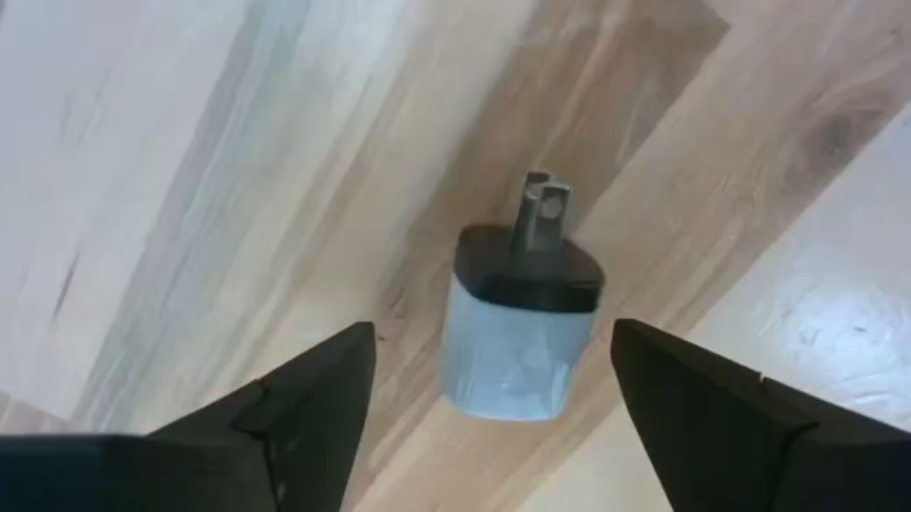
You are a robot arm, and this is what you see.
Euclidean distance, fingertips → the small pale grey-blue block at <520, 334>?
=> 1.5 cm
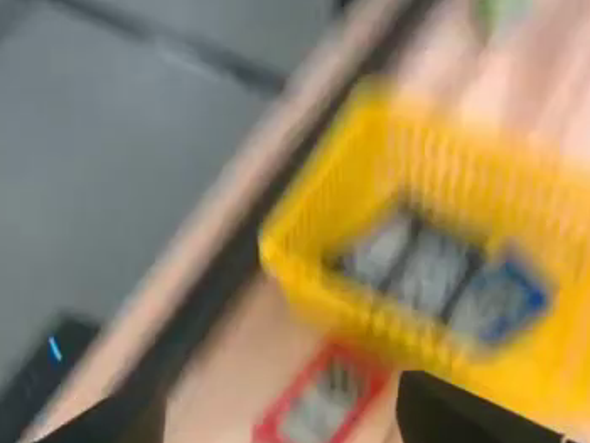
Euclidean distance, fingertips → the yellow basket at <582, 339>?
=> 20.3 cm
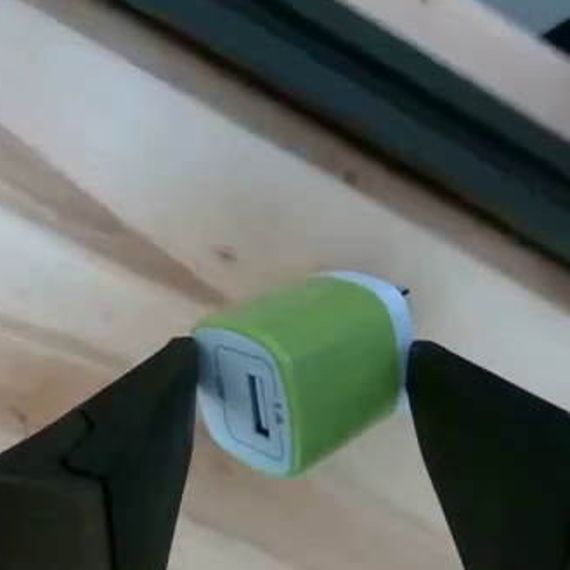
Euclidean distance, fingertips → the black frame rail at <425, 118>?
=> 5.5 cm
